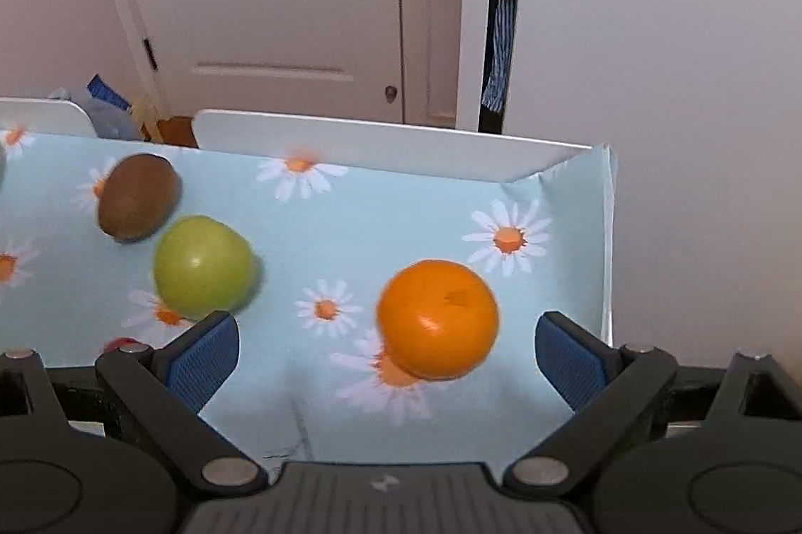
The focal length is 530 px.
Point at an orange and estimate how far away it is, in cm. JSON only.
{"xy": [438, 318], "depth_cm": 23.8}
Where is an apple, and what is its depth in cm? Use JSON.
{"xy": [203, 265], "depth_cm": 25.8}
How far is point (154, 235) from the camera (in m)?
0.328
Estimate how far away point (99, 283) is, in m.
0.303
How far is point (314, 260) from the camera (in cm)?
31.2
